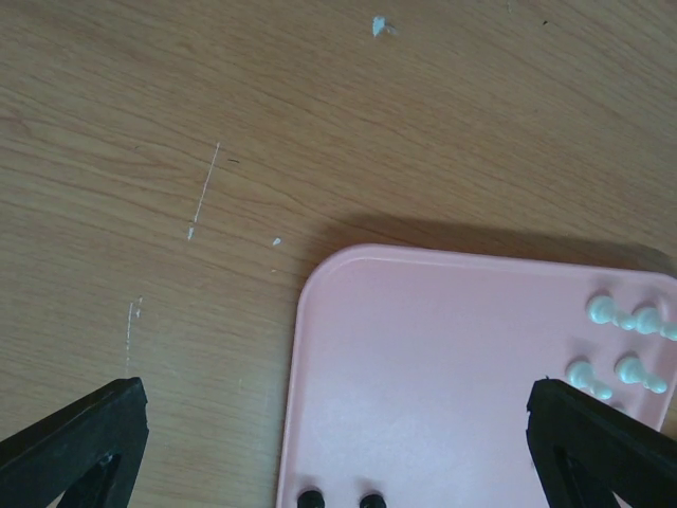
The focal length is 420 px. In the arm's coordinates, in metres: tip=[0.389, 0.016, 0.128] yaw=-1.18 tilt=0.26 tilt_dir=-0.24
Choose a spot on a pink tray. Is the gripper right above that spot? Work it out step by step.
Pink tray: at (424, 348)
Spot straight below the gripper: (304, 283)
Offset right in the image ≈ 0.064 m
Offset up in the image ≈ -0.044 m
Image right, in the arm's axes = (cos(yaw), sin(yaw)) = (cos(-1.18), sin(-1.18)) = (0.381, -0.925)
Image up, in the arm's axes = (-sin(yaw), cos(yaw)) = (0.925, 0.381)
Move = offset right · image right + offset up · image up = 0.064 · (0.381, -0.925) + (-0.044) · (0.925, 0.381) = (-0.016, -0.076) m
Target = tip + move = (0.389, 0.016) + (-0.016, -0.076) = (0.373, -0.060) m
Length of the move = √((-0.016)² + (-0.076)²) = 0.078 m
Lined up (within 0.02 m)? 0.078 ≥ 0.02, so no
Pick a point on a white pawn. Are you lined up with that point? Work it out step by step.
White pawn: at (582, 378)
Spot straight below the gripper: (304, 283)
Offset right in the image ≈ 0.154 m
Offset up in the image ≈ -0.064 m
Image right, in the arm's axes = (cos(yaw), sin(yaw)) = (cos(-1.18), sin(-1.18)) = (0.381, -0.925)
Image up, in the arm's axes = (-sin(yaw), cos(yaw)) = (0.925, 0.381)
Move = offset right · image right + offset up · image up = 0.154 · (0.381, -0.925) + (-0.064) · (0.925, 0.381) = (-0.001, -0.167) m
Target = tip + move = (0.389, 0.016) + (-0.001, -0.167) = (0.388, -0.151) m
Length of the move = √((-0.001)² + (-0.167)²) = 0.167 m
Lined up (within 0.02 m)? 0.167 ≥ 0.02, so no
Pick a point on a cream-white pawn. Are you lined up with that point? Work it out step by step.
Cream-white pawn: at (603, 309)
Spot straight below the gripper: (304, 283)
Offset right in the image ≈ 0.161 m
Offset up in the image ≈ -0.023 m
Image right, in the arm's axes = (cos(yaw), sin(yaw)) = (cos(-1.18), sin(-1.18)) = (0.381, -0.925)
Image up, in the arm's axes = (-sin(yaw), cos(yaw)) = (0.925, 0.381)
Move = offset right · image right + offset up · image up = 0.161 · (0.381, -0.925) + (-0.023) · (0.925, 0.381) = (0.040, -0.158) m
Target = tip + move = (0.389, 0.016) + (0.040, -0.158) = (0.429, -0.142) m
Length of the move = √(0.040² + (-0.158)²) = 0.163 m
Lined up (within 0.02 m)? 0.163 ≥ 0.02, so no
